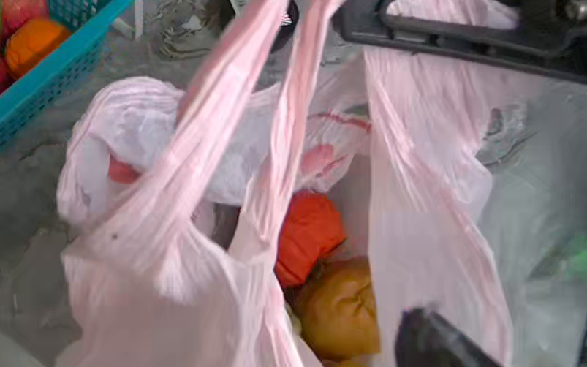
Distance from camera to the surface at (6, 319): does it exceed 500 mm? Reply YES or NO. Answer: NO.
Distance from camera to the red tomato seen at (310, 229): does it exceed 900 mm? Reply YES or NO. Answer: NO.
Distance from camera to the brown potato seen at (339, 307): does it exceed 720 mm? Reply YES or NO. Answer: NO.
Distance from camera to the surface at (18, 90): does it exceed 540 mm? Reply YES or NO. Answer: NO.
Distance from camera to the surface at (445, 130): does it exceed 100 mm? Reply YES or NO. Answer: YES.
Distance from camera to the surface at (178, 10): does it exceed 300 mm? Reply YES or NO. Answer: YES.
